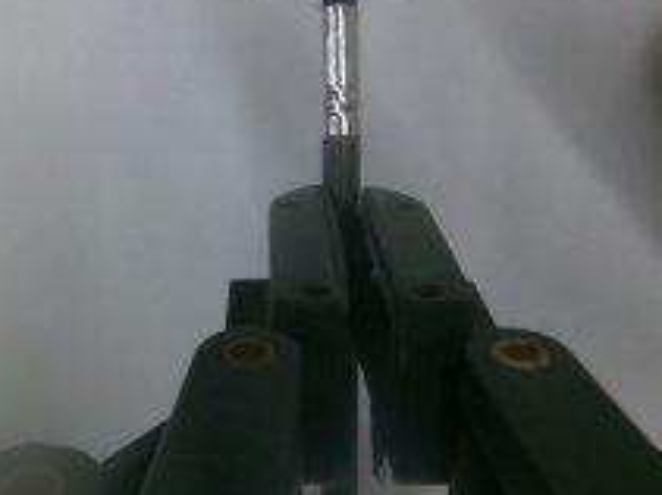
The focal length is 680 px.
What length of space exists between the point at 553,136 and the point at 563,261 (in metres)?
0.03

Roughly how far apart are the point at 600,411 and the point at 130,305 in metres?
0.10

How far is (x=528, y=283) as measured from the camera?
14.5cm

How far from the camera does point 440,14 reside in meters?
0.15

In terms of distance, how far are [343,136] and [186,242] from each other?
0.224 feet

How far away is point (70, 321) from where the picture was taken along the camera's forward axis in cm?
14.4

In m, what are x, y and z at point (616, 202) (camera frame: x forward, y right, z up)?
(0.148, 0.060, 0.010)

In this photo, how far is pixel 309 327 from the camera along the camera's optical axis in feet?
0.25

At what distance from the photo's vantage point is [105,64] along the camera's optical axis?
0.15m

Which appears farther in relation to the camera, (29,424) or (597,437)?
(29,424)

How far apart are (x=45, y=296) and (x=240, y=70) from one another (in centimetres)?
6.6

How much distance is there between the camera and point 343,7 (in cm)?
8.6

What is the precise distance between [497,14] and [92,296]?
0.11 meters

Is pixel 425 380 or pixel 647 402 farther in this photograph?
pixel 647 402

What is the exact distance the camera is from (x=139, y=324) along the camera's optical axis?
144 millimetres

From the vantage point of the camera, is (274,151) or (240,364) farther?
(274,151)

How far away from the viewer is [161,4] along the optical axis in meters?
0.15

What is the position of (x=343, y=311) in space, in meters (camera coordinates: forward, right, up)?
(0.075, 0.001, -0.007)

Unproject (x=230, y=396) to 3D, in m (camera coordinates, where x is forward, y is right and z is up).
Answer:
(0.063, -0.009, -0.013)

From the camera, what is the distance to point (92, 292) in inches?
5.70

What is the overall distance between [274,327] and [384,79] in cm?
9.1
